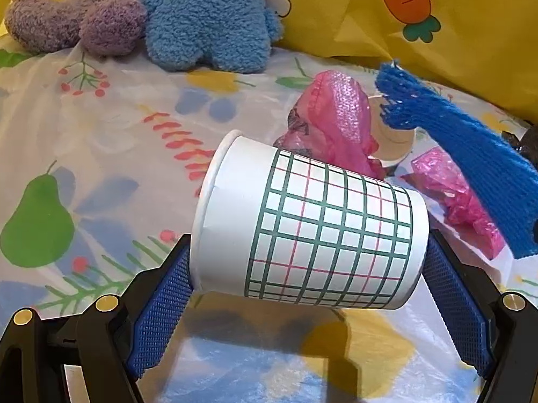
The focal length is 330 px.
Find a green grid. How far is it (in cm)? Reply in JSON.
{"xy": [256, 286], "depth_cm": 9.9}
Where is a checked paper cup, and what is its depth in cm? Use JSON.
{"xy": [286, 226], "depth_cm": 9.7}
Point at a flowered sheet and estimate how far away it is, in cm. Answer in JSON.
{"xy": [41, 180], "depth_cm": 18.1}
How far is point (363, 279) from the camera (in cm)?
10.1
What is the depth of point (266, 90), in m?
0.382
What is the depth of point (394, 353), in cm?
15.9
